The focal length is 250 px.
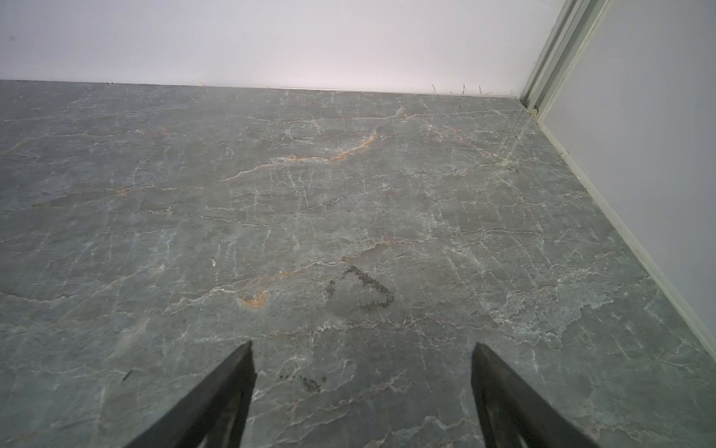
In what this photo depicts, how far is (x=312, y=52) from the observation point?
1.223 feet

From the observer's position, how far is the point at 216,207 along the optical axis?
23.0 centimetres

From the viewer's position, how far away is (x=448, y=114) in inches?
13.46

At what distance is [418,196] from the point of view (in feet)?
0.804

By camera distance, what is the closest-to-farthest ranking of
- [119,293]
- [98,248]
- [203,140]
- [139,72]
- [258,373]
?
[258,373], [119,293], [98,248], [203,140], [139,72]

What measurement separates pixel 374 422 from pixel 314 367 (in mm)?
44

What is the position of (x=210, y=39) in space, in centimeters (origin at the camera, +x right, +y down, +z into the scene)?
(-21.8, -23.7, 36.1)

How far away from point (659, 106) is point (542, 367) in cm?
26.1

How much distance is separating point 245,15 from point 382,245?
0.357 metres

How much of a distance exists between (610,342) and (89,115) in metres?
0.569

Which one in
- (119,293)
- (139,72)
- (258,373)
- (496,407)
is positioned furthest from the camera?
(139,72)

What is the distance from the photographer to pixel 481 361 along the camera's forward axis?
8.3cm

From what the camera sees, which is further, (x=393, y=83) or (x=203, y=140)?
(x=393, y=83)

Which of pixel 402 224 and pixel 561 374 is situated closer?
pixel 561 374

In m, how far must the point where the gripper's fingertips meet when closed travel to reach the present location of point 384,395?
0.072

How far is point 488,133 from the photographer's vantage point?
31.6 cm

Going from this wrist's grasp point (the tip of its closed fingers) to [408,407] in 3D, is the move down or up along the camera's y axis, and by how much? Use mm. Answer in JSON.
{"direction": "down", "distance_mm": 52}

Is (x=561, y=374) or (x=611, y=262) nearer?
(x=561, y=374)

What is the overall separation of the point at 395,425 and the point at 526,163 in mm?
273

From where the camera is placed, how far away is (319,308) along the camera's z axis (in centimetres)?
17.6

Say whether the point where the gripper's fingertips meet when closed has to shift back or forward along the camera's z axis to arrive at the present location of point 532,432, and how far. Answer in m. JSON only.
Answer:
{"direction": "back", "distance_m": 0.035}

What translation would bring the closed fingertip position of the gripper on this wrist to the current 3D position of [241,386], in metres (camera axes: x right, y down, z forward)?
(-0.045, 0.011, 0.002)

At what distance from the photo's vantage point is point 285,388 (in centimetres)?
14.7

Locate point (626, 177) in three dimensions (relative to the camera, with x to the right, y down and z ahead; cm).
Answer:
(26.4, -3.6, 25.0)

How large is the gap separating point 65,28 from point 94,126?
0.178 meters

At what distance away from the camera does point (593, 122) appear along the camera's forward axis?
0.964 feet

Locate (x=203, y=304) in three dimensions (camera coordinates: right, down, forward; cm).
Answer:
(-11.1, 5.8, 17.6)
